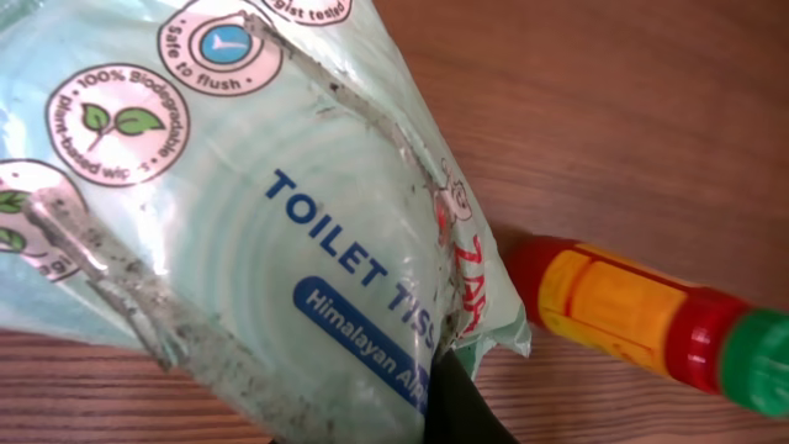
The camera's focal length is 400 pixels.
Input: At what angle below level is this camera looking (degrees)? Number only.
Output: 69
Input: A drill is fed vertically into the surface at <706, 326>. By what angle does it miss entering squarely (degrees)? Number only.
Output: 82
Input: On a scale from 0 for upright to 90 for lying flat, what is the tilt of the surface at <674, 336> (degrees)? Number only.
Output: 10
